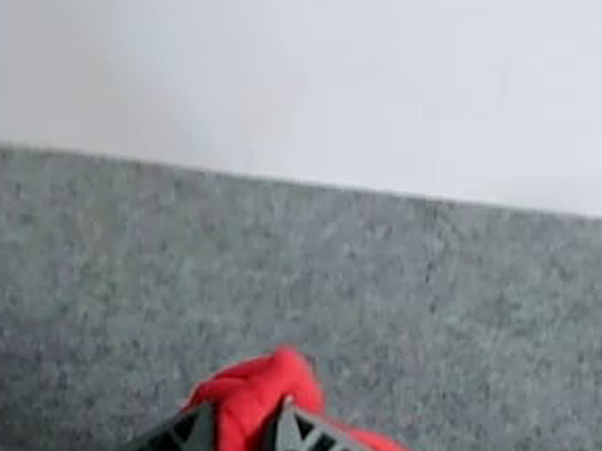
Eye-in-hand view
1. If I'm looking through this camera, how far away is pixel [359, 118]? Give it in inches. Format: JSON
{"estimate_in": 17.3}
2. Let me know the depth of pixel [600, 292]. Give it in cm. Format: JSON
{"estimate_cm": 43.3}
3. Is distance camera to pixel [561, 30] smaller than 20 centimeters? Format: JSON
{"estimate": false}
